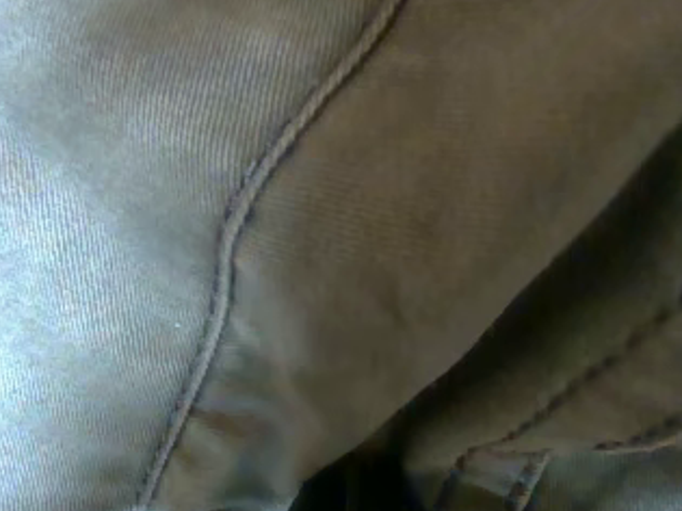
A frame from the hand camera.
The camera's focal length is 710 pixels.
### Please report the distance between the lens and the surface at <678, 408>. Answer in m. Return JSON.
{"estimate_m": 0.089}

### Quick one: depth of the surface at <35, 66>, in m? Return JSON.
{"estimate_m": 0.090}

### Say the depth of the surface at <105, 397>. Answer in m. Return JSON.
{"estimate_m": 0.105}

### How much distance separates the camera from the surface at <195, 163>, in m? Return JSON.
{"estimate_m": 0.091}

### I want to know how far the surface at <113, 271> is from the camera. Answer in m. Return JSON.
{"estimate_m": 0.097}

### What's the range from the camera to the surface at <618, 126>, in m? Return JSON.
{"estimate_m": 0.082}

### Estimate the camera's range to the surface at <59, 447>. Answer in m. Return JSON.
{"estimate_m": 0.110}

